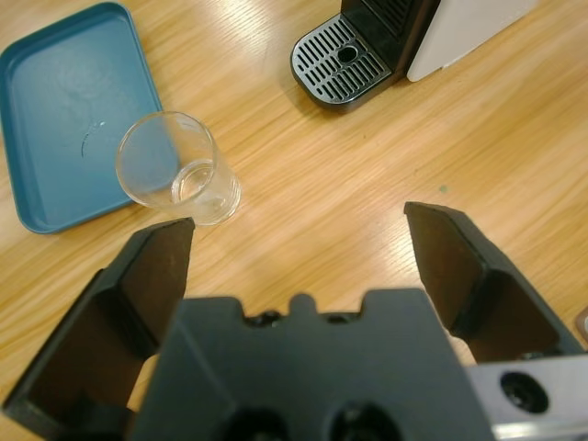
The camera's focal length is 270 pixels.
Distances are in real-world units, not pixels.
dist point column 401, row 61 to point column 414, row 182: 4 in
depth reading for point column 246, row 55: 12 in
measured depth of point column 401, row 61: 10 in
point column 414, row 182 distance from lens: 11 in
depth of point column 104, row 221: 11 in
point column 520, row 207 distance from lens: 10 in
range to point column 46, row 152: 11 in
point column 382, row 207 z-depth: 10 in
